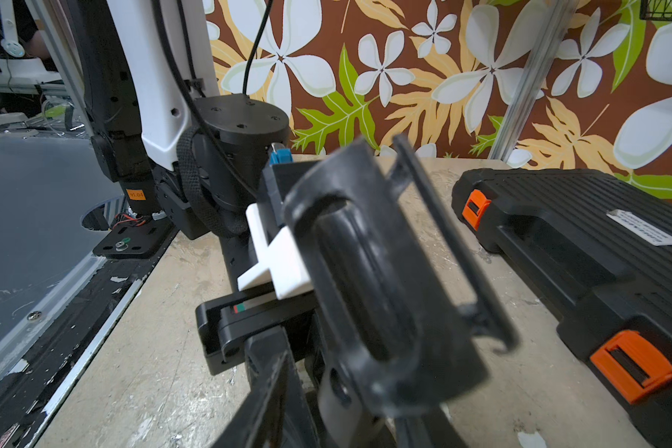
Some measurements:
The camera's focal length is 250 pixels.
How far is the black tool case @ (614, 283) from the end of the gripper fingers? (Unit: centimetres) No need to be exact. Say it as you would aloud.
Thirty centimetres.
